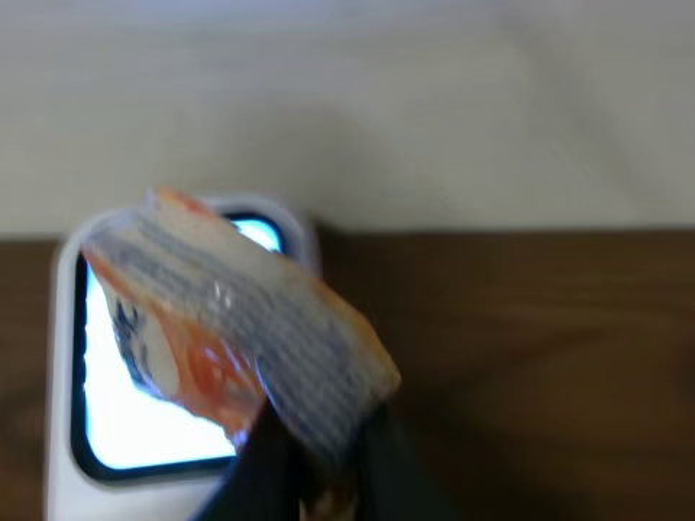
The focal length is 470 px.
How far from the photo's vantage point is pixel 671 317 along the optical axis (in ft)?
0.793

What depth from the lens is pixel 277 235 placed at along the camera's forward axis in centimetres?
15.0

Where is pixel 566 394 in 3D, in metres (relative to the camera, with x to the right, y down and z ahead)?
(0.098, 0.060, 0.217)

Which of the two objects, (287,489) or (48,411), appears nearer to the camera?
(287,489)

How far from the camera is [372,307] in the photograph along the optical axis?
23.7 cm

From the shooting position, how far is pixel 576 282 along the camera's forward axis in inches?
9.89

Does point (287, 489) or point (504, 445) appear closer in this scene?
point (287, 489)

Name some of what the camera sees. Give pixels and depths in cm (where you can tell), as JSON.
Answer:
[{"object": "scanner", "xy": [77, 413], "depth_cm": 12.8}, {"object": "orange-and-white packet", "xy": [239, 336]}]

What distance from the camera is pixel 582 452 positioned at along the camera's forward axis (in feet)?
0.662

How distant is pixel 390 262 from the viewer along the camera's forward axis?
0.831 ft

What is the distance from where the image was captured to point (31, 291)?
0.238m

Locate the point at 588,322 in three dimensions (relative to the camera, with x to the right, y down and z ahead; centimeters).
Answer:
(11.9, 3.0, 23.9)

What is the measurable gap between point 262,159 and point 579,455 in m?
0.190

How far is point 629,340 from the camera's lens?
23.3cm

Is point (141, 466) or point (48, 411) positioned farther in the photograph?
point (48, 411)

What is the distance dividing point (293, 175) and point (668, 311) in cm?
19.9

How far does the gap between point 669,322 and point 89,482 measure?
0.259 metres

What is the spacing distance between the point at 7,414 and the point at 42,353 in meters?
0.030
